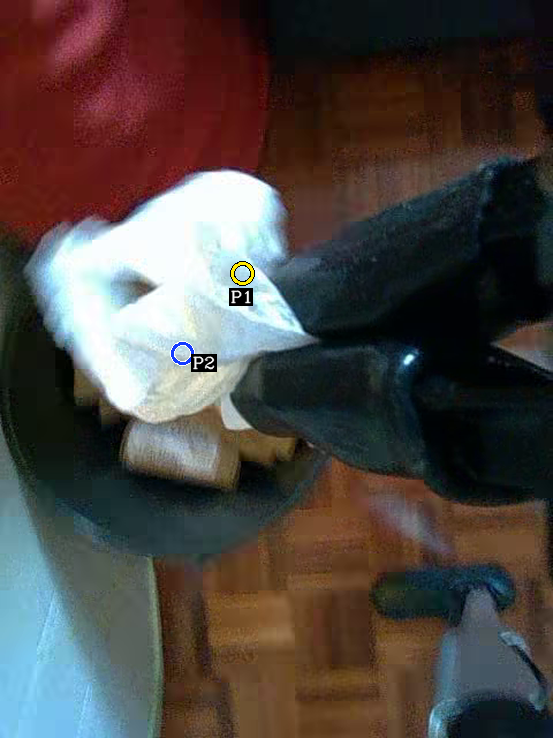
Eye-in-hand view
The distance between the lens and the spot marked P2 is 3 inches.
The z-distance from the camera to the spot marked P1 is 3 inches.
